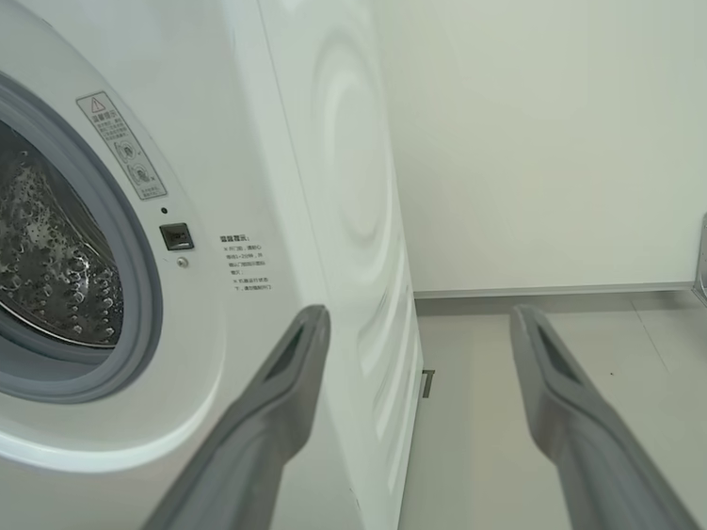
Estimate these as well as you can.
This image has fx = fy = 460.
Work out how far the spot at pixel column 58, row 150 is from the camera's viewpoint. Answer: 0.338m
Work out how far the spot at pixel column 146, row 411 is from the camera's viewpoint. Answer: 0.456m
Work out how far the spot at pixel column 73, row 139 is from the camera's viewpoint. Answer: 0.340m
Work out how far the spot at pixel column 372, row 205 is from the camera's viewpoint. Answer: 0.543m
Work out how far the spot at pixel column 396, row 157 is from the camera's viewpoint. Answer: 0.886m
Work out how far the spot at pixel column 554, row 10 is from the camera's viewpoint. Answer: 0.717m
